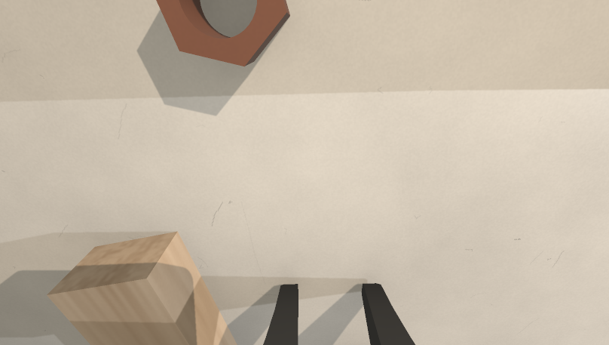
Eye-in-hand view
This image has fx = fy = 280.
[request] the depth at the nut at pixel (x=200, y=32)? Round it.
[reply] 6 cm
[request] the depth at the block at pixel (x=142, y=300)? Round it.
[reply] 9 cm
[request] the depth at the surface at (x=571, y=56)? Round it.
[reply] 8 cm
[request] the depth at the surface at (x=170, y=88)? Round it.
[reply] 8 cm
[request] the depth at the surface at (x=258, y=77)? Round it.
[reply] 8 cm
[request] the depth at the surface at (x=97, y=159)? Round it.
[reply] 9 cm
